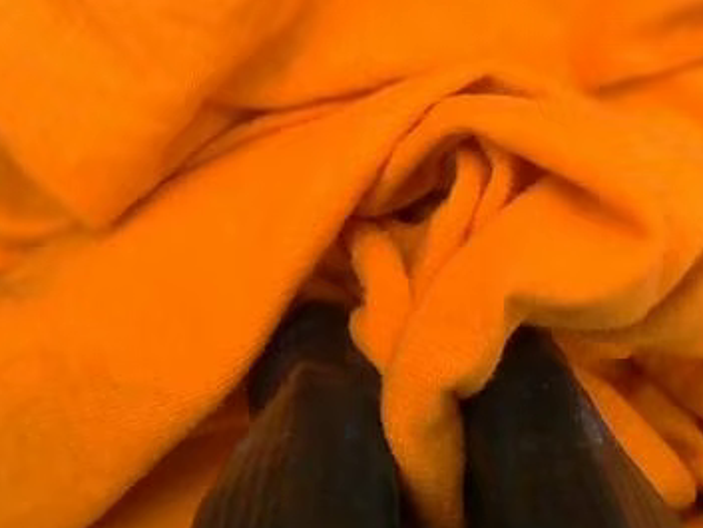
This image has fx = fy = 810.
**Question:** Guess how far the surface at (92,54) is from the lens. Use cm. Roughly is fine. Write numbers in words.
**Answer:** Eight centimetres.

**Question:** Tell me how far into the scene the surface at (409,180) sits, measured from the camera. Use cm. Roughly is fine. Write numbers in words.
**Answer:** Eight centimetres.

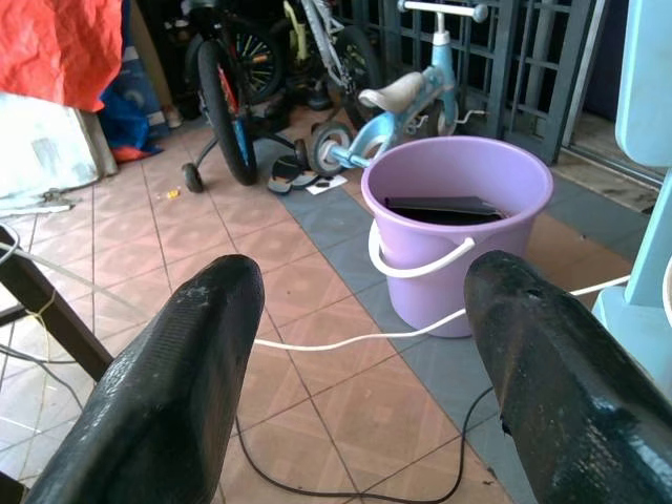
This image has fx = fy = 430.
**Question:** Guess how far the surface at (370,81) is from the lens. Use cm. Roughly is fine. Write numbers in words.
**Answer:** One hundred forty-one centimetres.

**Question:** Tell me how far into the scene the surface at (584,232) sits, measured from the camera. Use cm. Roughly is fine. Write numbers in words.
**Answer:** One hundred four centimetres.

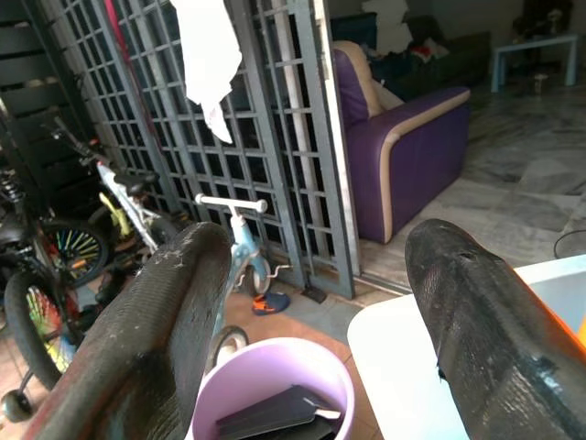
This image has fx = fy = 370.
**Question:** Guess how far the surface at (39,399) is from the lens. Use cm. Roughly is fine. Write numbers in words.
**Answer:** One hundred twenty-four centimetres.

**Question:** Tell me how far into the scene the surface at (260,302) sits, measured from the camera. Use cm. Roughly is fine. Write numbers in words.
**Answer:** One hundred forty-two centimetres.

